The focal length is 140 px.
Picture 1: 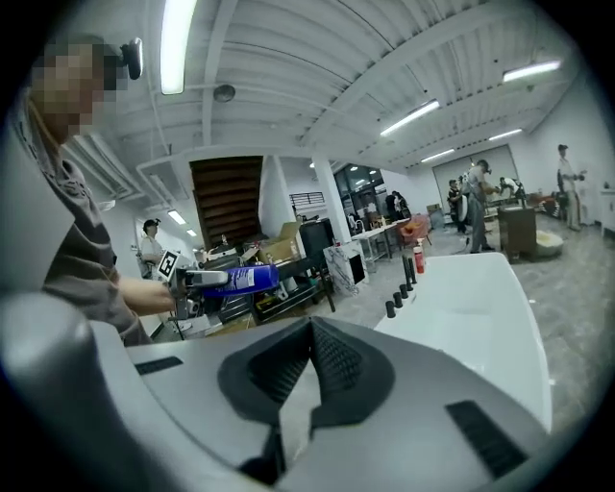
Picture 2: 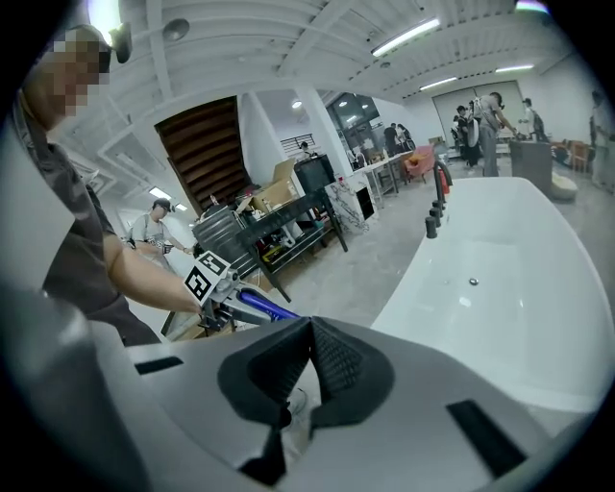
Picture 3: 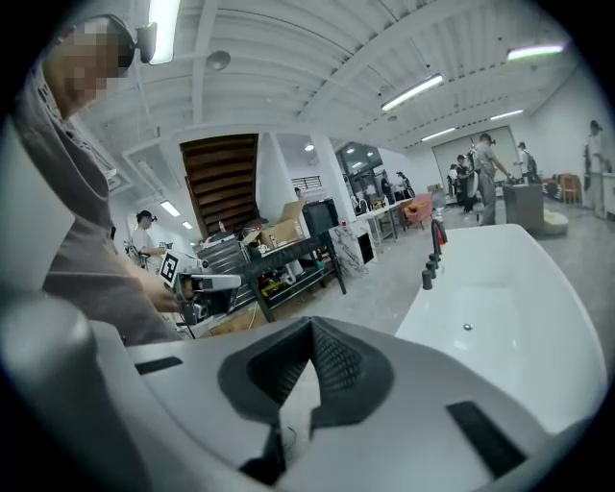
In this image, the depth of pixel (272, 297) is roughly 5.1 ft.
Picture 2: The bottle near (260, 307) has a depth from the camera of 0.9 ft.
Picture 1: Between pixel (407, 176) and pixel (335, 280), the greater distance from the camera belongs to pixel (407, 176).
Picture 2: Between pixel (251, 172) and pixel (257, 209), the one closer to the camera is pixel (257, 209).
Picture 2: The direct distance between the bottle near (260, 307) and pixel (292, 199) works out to 5.5 ft.
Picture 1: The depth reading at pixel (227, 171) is 7.6 ft.
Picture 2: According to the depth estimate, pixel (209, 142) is 6.1 ft from the camera.
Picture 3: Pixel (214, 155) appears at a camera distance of 6.5 ft.
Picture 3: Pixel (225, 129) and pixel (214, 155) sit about 2.0 ft from each other.
